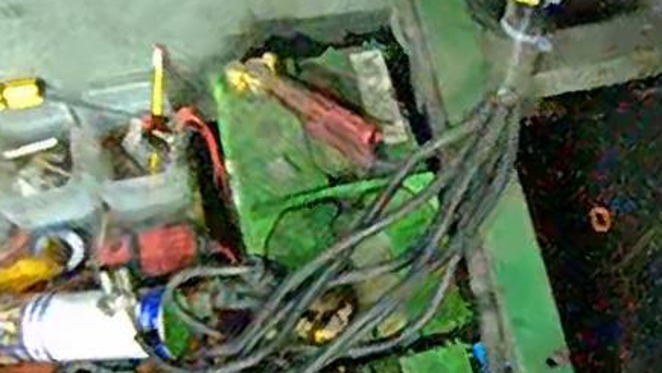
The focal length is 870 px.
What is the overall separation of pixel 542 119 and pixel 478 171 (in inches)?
2.35

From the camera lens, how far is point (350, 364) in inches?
29.19

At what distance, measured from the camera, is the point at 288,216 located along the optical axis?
0.798 m

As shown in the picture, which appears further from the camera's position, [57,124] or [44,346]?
[57,124]

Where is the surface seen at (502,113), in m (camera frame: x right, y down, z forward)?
(0.125, -0.053, 0.628)

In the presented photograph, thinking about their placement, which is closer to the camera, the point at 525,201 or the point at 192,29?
the point at 525,201

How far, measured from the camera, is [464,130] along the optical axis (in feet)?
2.114

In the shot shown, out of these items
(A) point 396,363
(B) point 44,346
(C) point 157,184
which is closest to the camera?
(A) point 396,363

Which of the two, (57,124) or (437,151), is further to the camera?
(57,124)

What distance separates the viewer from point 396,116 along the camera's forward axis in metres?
0.844

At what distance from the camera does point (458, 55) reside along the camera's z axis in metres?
0.671

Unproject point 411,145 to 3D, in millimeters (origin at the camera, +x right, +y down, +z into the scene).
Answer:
(78, -39, 837)

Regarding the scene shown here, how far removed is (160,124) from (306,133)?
146mm

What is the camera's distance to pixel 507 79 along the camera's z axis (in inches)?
24.75

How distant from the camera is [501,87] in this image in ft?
2.065

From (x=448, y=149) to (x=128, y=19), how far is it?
0.355m

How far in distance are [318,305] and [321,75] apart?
247 millimetres

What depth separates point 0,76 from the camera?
2.953 ft

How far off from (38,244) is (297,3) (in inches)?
13.91

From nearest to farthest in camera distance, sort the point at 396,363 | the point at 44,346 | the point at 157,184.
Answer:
1. the point at 396,363
2. the point at 44,346
3. the point at 157,184

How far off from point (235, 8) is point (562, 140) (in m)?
0.375

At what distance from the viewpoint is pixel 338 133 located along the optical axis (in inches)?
31.49

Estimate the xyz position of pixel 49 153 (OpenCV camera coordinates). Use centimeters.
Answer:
(-27.2, -3.0, 93.6)
